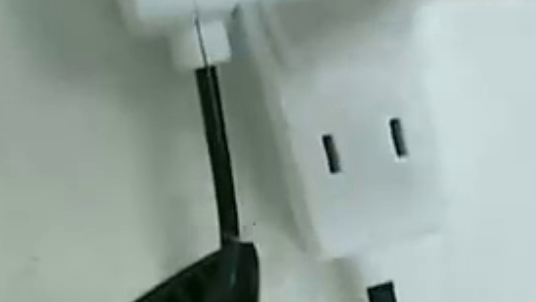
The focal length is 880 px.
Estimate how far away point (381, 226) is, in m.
0.17
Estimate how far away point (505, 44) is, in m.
0.18
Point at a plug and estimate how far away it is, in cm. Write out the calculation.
Location: (336, 50)
Edge pixels: (276, 137), (424, 96)
Apparent span = sqrt((424 - 276)**2 + (137 - 96)**2) = 154 px
True span ~ 3.0 cm
Depth = focal length * true span / apparent span = 880 * 3.0 / 154 = 17.1 cm
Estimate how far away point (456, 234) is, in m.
0.18
